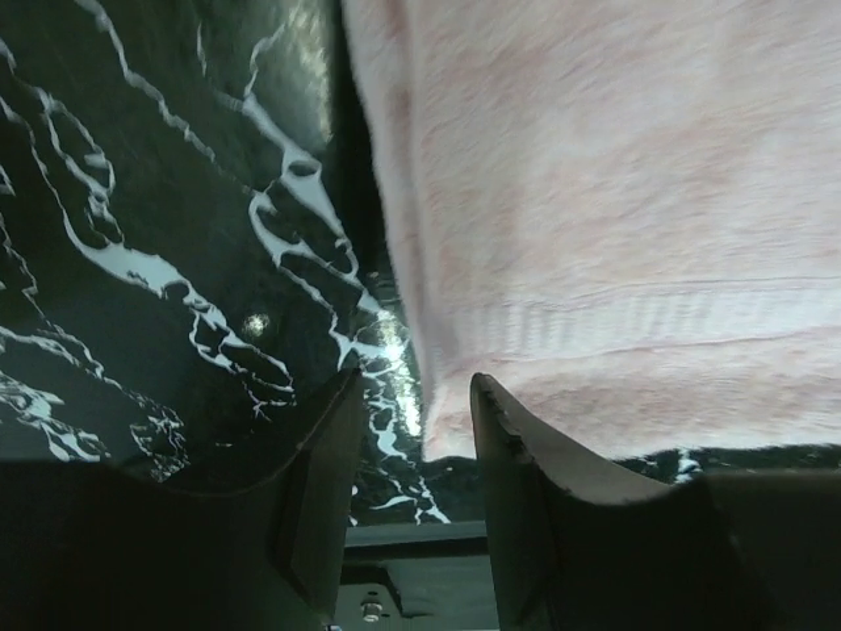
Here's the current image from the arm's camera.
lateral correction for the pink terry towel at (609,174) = Right: 0.05 meters
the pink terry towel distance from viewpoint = 0.13 meters
